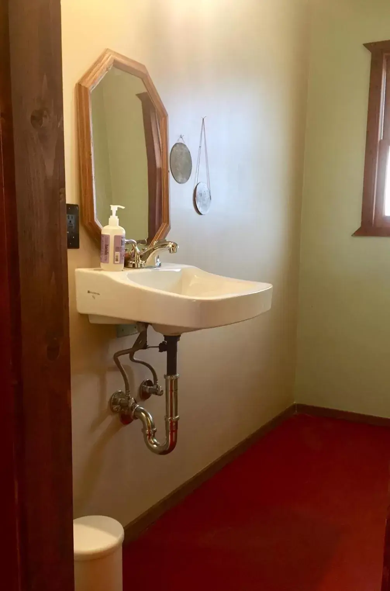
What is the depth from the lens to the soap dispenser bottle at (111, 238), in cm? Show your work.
Edges: (114, 205), (111, 271)
Actual size across the view ≈ 19.9 cm
Apparent size = √((114 - 111)² + (271 - 205)²) = 66 px
Focal length ≈ 500 px
Depth = focal length · actual size / apparent size = 500 · 19.9 / 66 = 150.8 cm
